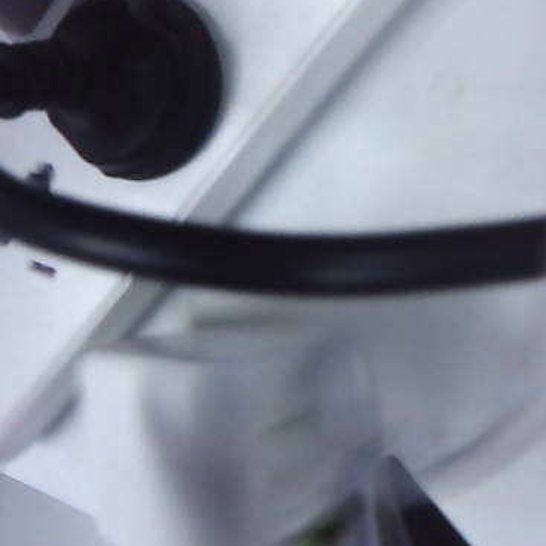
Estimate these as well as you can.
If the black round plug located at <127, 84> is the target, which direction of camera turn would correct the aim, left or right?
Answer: left
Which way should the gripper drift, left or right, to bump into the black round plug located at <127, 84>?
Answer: left
